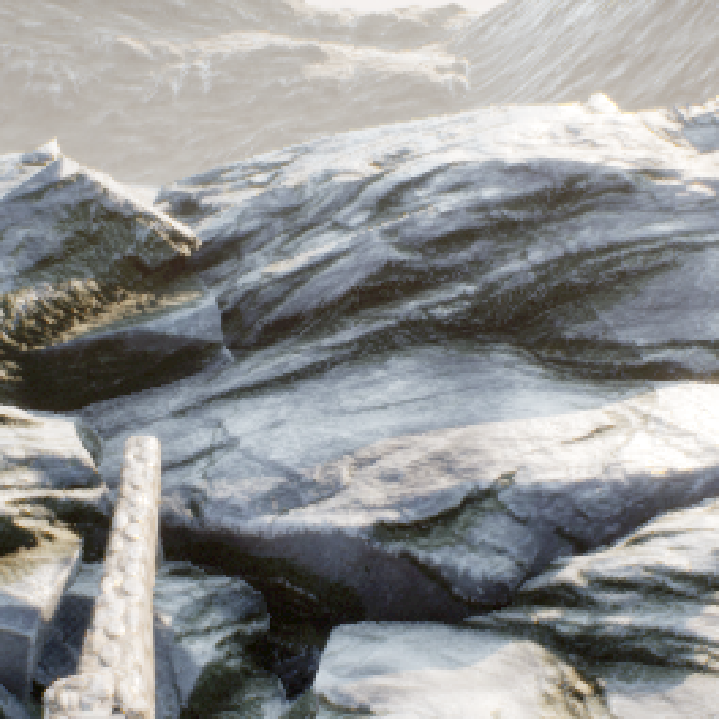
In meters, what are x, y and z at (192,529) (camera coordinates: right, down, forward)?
(-2.12, 2.12, 10.94)

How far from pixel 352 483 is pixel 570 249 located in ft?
22.2

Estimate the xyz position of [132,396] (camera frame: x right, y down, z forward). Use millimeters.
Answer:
(-3816, 590, 14428)

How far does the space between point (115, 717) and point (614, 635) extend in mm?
4692

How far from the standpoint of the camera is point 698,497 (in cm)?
1026

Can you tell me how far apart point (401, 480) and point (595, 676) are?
3.27m

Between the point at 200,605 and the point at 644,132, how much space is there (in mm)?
14142

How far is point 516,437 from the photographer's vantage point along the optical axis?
11.5 meters

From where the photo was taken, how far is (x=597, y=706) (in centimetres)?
780

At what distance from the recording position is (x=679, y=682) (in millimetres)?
7684

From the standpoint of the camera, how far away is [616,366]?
13.8 m

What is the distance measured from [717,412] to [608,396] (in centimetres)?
154

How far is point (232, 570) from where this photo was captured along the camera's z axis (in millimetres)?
10892

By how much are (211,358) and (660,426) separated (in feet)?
23.7

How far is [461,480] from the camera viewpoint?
10.5 meters

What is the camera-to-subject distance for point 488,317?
14.9 metres

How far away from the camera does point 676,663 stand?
26.0ft

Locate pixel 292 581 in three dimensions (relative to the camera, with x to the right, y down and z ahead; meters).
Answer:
(-0.82, 2.64, 10.51)

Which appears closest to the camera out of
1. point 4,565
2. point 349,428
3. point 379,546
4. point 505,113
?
point 4,565

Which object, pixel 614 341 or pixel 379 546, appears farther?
pixel 614 341

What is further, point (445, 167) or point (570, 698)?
point (445, 167)

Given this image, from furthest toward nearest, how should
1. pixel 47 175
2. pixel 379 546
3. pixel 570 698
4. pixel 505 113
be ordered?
pixel 505 113 → pixel 47 175 → pixel 379 546 → pixel 570 698

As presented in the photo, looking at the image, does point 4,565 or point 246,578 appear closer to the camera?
point 4,565
